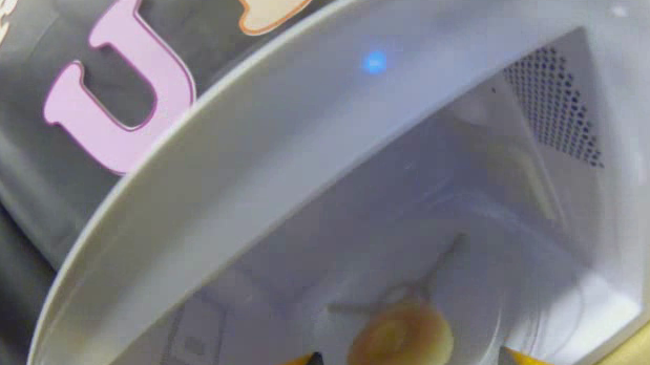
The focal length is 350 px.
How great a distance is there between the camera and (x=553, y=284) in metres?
0.182

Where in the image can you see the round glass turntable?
[479, 353]

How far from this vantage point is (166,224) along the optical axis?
8.1cm

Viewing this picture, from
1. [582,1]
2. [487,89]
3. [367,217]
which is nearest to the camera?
[582,1]

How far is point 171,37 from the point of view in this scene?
0.445 metres

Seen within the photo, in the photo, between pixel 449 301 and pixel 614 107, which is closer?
pixel 614 107

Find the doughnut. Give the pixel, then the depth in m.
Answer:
(400, 346), 0.204 m

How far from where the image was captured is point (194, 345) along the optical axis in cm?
24.4

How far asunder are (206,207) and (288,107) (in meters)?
0.034

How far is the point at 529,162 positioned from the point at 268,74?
16.8cm

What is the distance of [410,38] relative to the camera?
0.067m

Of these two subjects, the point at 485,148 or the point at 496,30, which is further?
the point at 485,148

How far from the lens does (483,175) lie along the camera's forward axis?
0.914 ft

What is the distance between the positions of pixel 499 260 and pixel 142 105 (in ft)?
1.862

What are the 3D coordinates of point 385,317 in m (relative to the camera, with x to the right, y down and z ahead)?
(0.044, 0.119, 0.238)

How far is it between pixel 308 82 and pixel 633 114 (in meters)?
0.104

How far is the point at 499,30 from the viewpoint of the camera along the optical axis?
6.6 cm

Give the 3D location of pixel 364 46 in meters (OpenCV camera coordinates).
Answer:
(0.007, -0.034, 0.068)

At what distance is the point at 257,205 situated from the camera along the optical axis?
8.1 centimetres
